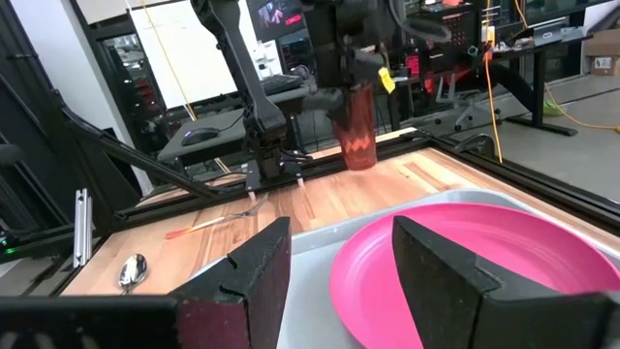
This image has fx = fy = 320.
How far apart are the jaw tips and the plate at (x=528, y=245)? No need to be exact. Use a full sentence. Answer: Measured at the fingertips, my distance to the plate is 33 cm.
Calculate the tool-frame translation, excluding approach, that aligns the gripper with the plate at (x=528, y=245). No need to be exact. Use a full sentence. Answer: Move the gripper 22 cm to the right and 14 cm down.
